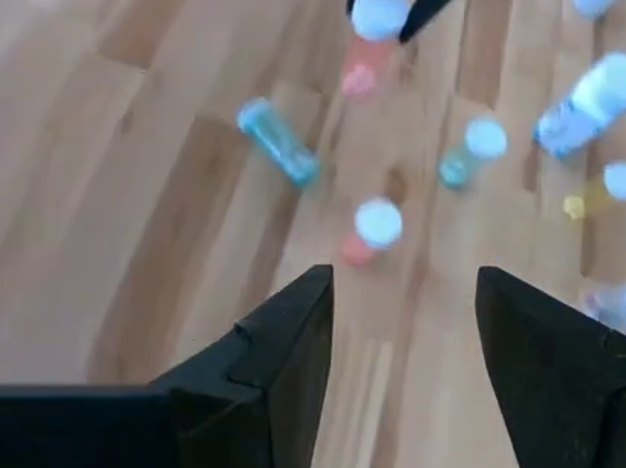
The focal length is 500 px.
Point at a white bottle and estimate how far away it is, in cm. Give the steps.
Location: (608, 92)
Opposite edges: (575, 85), (606, 127)
Span in pixels = √((606 − 575)² + (127 − 85)²) = 52 px
Physical span ≈ 3.9 cm
Distance = focal length × physical span ÷ span in pixels = 500 × 3.9 ÷ 52 = 37.5 cm
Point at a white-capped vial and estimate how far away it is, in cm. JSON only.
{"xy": [482, 147], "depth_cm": 32.9}
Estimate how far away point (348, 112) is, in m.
0.38
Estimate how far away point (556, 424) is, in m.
0.07
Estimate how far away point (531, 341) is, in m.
0.08
